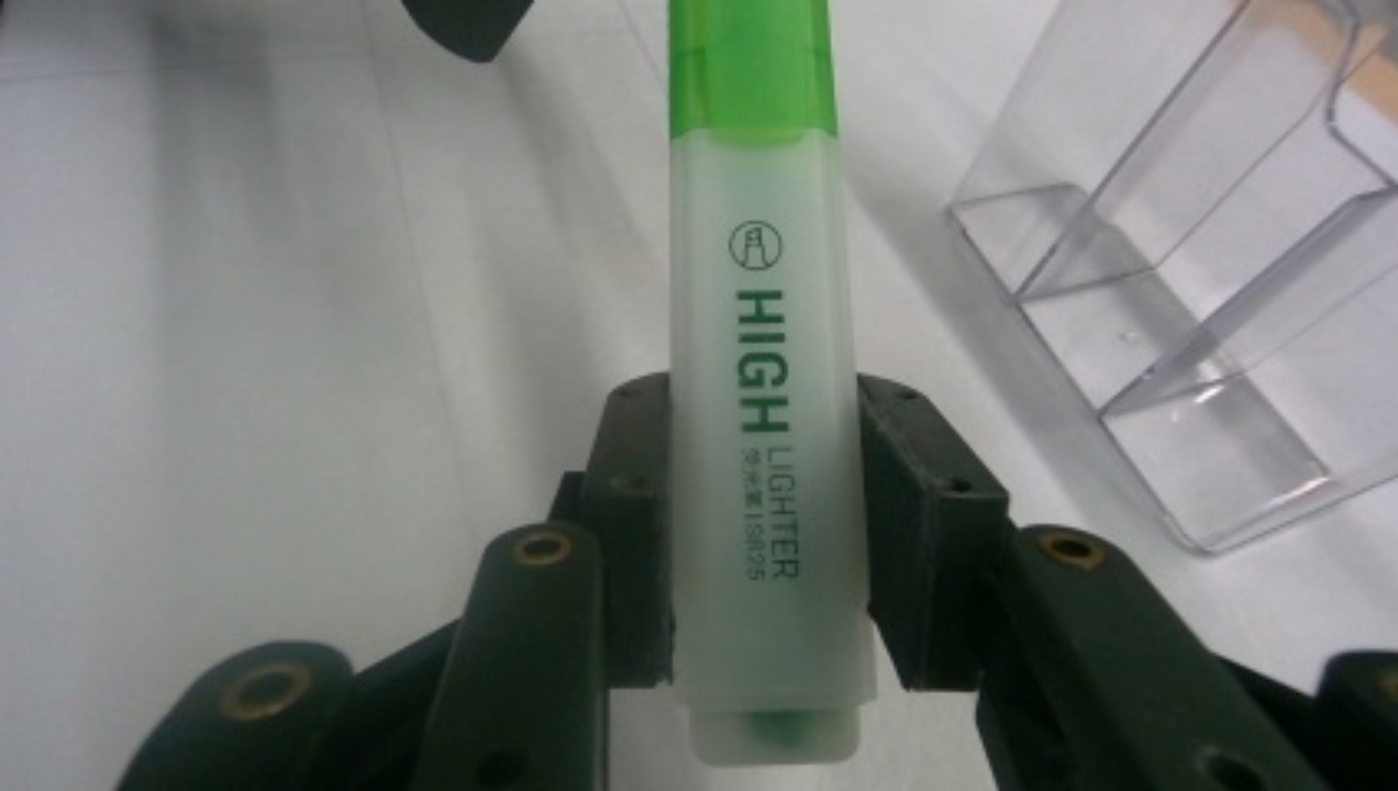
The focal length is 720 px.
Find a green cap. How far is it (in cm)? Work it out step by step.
Position in the image: (750, 44)
Edges: (670, 70), (829, 70)
Size in pixels = 829 - 670 = 159 px
Actual size ~ 1.9 cm
Distance from the camera = focal length * actual size / size in pixels = 720 * 1.9 / 159 = 8.6 cm
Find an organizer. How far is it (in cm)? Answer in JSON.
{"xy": [1178, 199], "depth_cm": 16.3}
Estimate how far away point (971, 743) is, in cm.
14.9
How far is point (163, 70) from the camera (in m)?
0.221
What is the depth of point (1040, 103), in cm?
19.9
